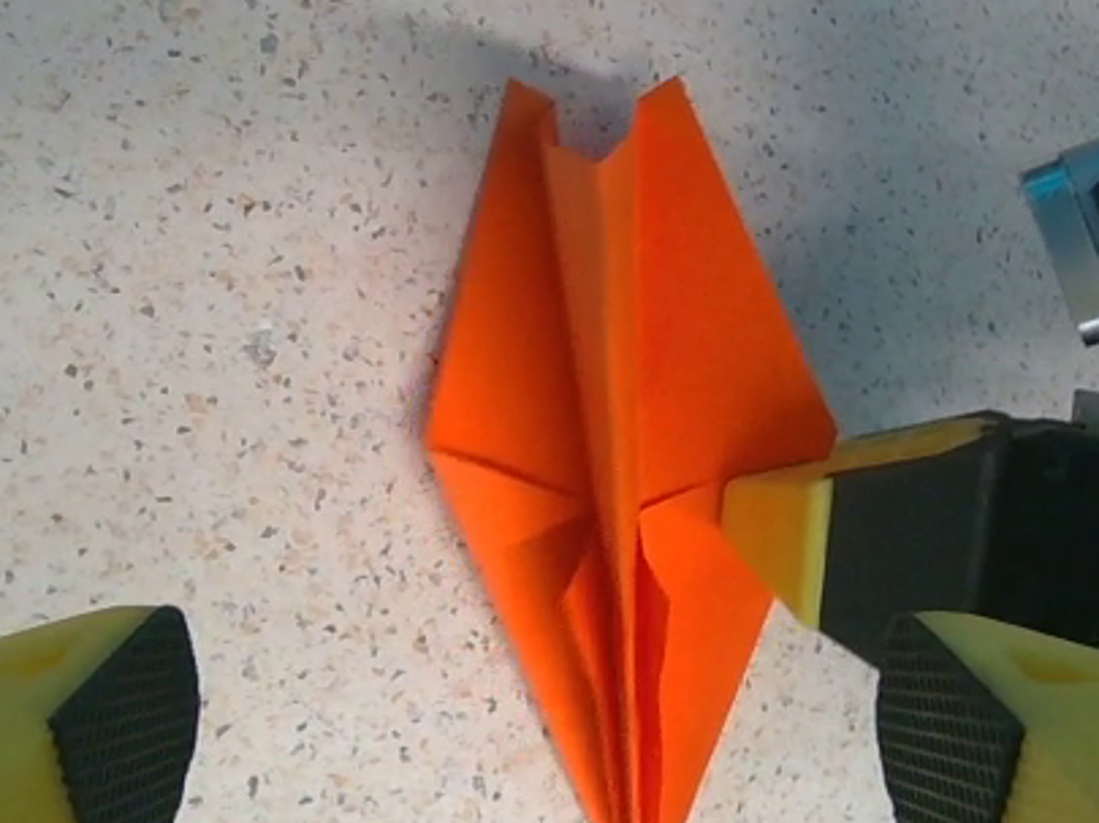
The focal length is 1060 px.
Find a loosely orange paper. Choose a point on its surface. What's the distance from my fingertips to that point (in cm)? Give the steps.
Where the fingertips would meet: at (535, 664), depth: about 9.3 cm
Loosely orange paper: at (625, 373), depth: about 26.9 cm
Forward = object depth - fingertip depth = 26.9 - 9.3 = 17.6 cm
Right of the fingertips: about 2.5 cm
Down from the fingertips: about -0.9 cm
Distance = sqrt(forward^2 + right^2 + down^2) = sqrt(17.6^2 + 2.5^2 + (-0.9)^2) = 17.8 cm
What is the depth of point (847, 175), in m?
0.338
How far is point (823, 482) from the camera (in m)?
0.236
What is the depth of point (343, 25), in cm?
25.8
